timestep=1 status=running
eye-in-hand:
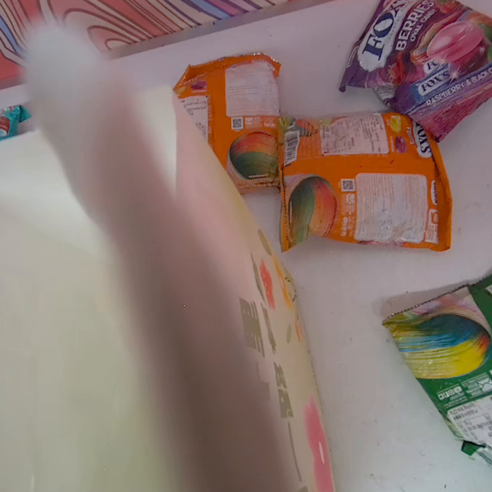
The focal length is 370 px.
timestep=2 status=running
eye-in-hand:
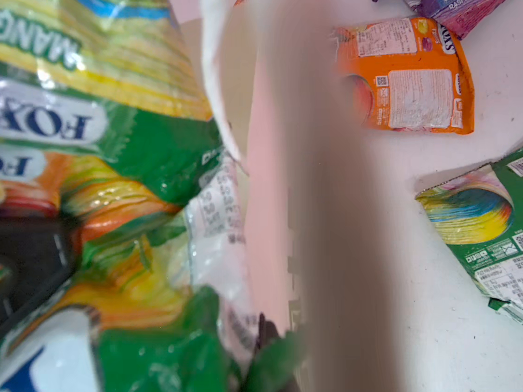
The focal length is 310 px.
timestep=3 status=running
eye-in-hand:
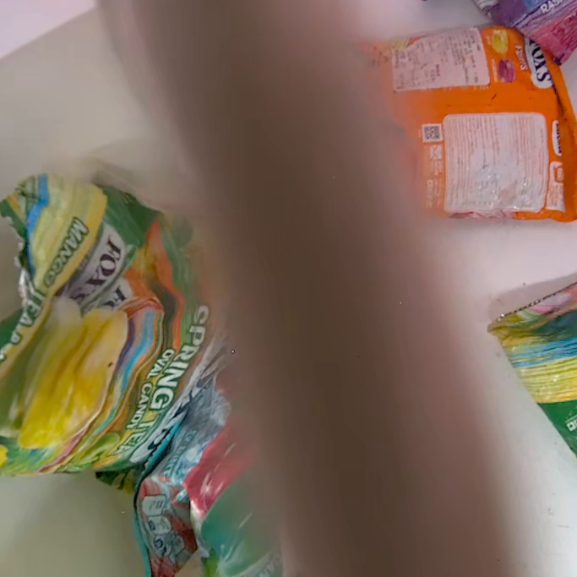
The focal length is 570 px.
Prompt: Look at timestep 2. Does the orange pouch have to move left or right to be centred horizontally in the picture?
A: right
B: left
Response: B

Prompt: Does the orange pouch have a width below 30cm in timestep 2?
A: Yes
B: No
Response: A

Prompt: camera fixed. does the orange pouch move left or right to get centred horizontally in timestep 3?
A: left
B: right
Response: A

